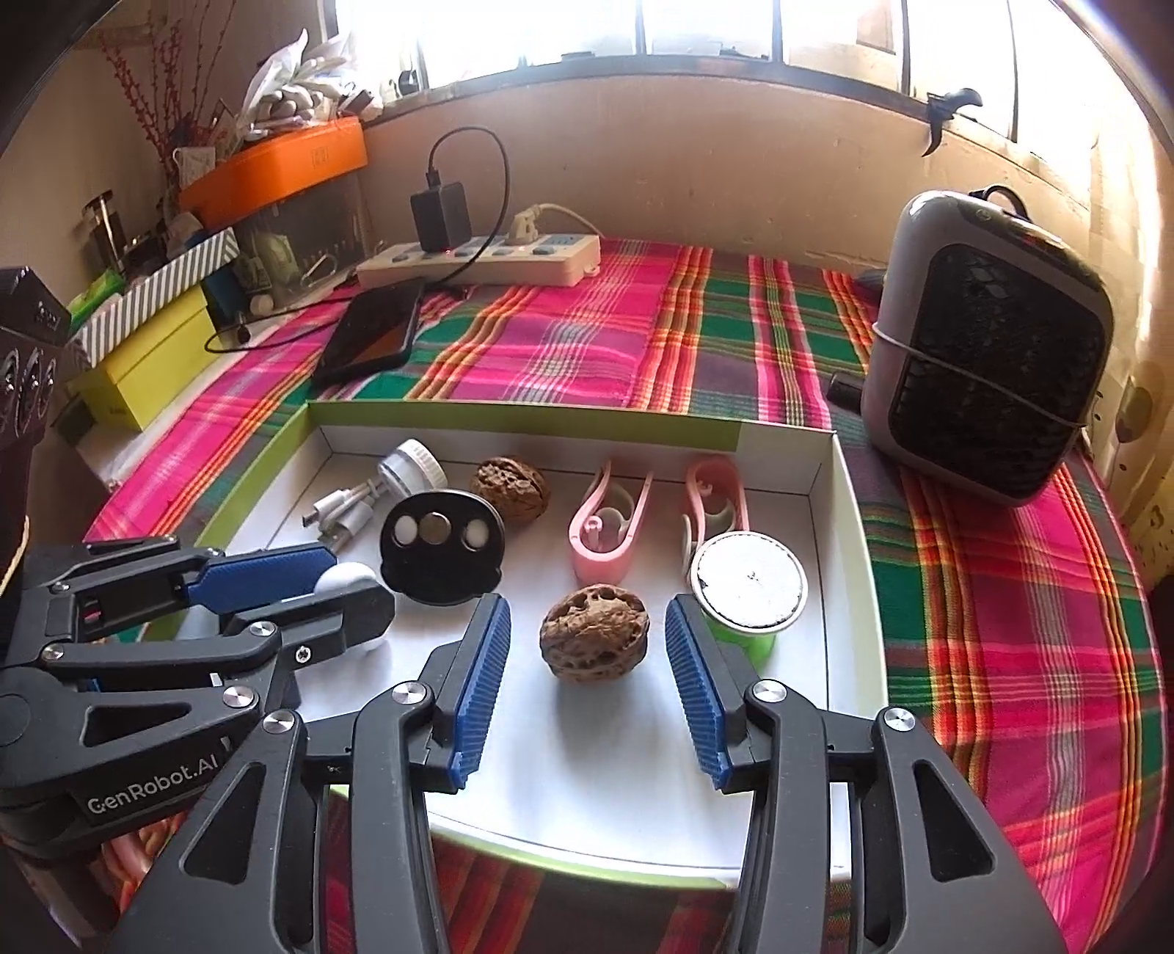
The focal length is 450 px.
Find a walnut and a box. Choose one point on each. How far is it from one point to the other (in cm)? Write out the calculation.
Walnut: pixel (593, 637), depth ~ 11.6 cm
Box: pixel (588, 780), depth ~ 11.1 cm
Offset across the image ~ 4.4 cm
Depth offset = 11.6 - 11.1 = 0.5 cm
Distance = sqrt(offset across the image**2 + depth offset**2) = sqrt(4.4**2 + 0.5**2) = 4.4 cm
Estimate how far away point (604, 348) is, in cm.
26.2
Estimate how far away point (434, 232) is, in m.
0.36
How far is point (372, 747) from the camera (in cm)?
6.1
